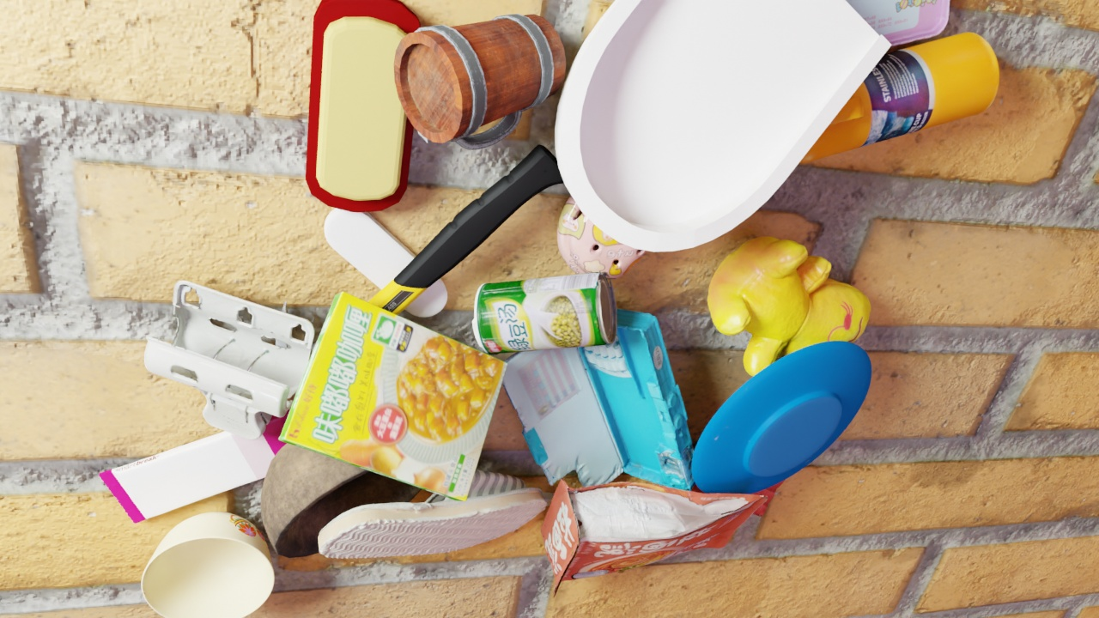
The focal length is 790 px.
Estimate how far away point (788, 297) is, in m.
0.761
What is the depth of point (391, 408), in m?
0.668
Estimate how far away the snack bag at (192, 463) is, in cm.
76.7
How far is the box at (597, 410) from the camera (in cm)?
81.9
